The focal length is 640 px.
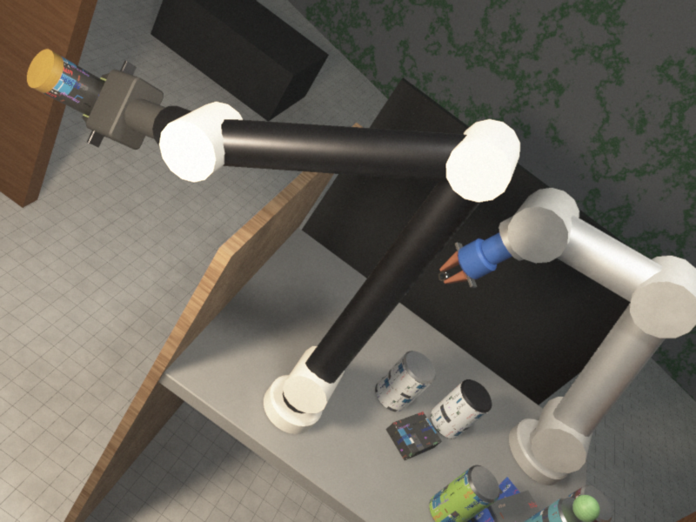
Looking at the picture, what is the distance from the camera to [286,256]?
55.21 inches

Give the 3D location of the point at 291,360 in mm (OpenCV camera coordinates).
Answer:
(-106, 187, 1205)

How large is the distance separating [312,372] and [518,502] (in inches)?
19.34

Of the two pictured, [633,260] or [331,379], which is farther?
[633,260]

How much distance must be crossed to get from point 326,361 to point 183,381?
0.246 m

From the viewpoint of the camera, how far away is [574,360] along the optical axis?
179.4 centimetres

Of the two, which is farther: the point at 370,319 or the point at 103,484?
the point at 103,484

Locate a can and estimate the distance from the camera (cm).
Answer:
[404,381], 119.4 cm

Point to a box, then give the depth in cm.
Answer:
[413, 435], 119.5 cm

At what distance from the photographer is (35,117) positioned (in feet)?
6.336

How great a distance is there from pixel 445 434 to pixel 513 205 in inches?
25.68

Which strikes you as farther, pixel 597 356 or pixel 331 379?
pixel 597 356

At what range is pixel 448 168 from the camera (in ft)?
2.517

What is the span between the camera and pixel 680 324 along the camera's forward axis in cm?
107.2

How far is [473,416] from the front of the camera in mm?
1222

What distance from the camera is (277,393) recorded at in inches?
42.90

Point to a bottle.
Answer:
(64, 81)

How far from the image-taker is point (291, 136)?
773 mm

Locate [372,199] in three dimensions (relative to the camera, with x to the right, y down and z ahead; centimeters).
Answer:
(6.8, -16.9, 176.7)

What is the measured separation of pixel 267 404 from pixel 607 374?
626 millimetres
